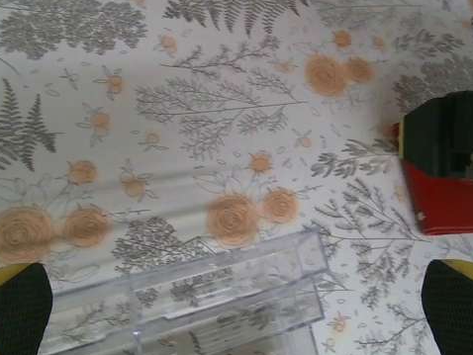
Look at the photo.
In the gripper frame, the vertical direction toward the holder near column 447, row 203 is down.
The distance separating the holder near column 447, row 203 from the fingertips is 0.311 m.
